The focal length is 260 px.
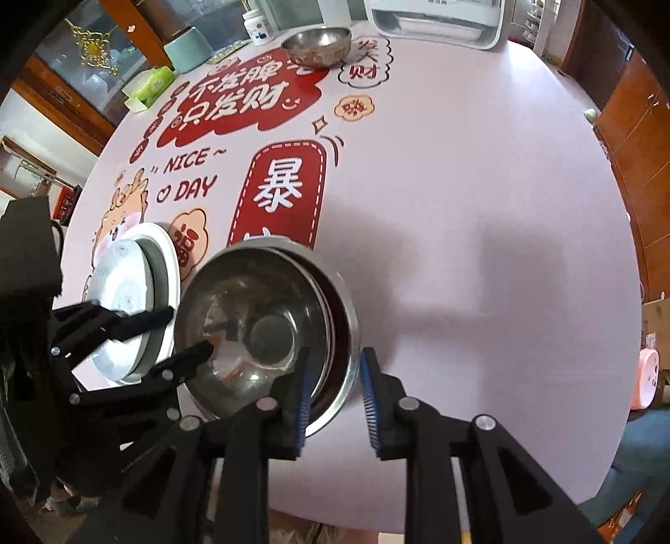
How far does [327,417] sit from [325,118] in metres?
0.315

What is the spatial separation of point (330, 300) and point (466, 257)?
0.133m

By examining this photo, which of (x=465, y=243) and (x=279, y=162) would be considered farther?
(x=279, y=162)

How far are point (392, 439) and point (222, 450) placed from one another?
5.2cm

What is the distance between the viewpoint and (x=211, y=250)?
0.253 m

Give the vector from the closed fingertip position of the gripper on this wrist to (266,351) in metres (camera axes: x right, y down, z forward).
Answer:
(-0.048, 0.006, 0.035)

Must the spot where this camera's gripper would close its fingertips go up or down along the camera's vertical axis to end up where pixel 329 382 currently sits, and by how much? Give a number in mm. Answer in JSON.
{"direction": "down", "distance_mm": 20}

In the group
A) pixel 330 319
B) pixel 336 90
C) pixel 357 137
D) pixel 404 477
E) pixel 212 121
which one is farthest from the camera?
pixel 212 121

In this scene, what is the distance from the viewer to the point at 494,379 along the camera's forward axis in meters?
0.180

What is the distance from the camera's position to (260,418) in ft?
0.229

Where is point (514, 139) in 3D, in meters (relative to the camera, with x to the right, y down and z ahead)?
(0.220, -0.183, 0.219)

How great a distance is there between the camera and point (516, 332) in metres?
0.184

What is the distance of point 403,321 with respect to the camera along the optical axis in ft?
0.670

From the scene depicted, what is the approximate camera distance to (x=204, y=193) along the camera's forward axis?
0.900 feet

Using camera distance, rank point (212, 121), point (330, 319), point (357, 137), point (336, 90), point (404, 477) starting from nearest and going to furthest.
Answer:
point (330, 319)
point (404, 477)
point (357, 137)
point (336, 90)
point (212, 121)

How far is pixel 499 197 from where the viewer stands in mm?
210

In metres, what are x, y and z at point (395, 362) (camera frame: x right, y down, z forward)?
(0.049, 0.061, 0.199)

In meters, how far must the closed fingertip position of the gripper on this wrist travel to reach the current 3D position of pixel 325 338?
0.022

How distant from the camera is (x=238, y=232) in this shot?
250 millimetres

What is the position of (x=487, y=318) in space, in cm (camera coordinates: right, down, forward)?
(13.0, 2.6, 19.1)

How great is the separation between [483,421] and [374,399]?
3.8 centimetres

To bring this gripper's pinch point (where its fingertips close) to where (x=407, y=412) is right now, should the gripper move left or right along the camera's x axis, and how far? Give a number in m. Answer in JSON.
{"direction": "right", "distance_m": 0.021}

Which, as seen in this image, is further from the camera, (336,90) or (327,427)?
(336,90)

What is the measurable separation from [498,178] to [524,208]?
0.043 metres

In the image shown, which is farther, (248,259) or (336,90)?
(336,90)

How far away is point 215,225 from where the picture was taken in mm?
259

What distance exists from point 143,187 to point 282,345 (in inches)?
15.08
